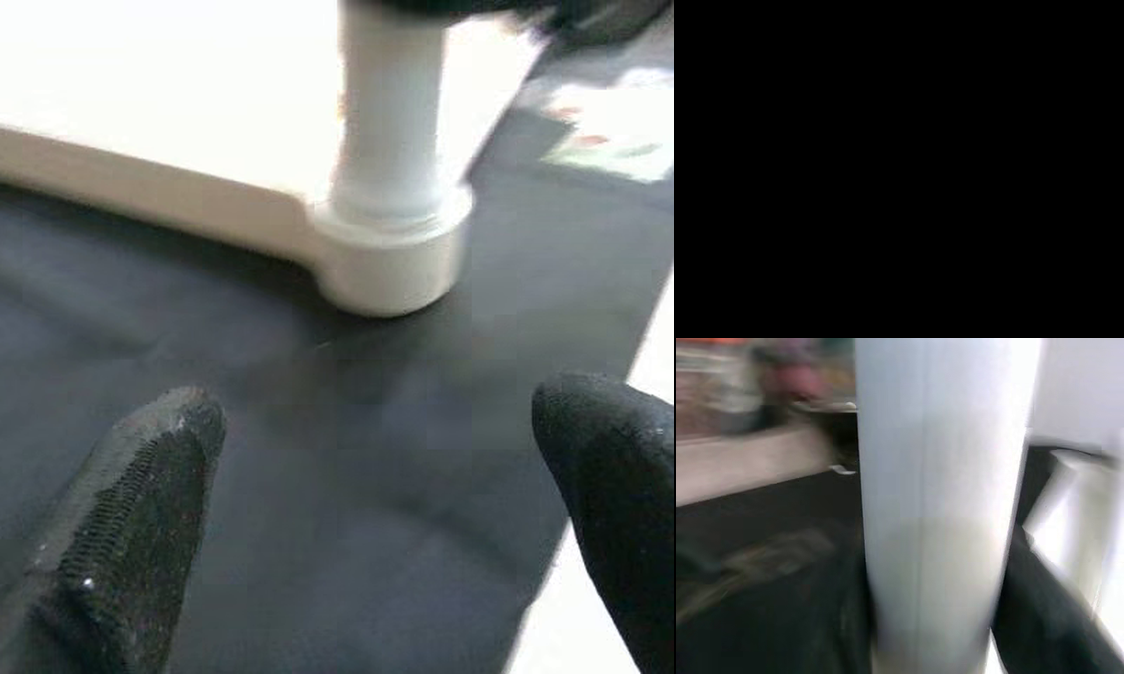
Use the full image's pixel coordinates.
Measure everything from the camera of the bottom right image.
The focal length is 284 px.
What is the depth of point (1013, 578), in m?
0.066
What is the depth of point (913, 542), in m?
0.060
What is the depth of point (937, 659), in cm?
7.3
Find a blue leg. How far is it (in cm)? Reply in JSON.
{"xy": [945, 507], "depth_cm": 5.7}
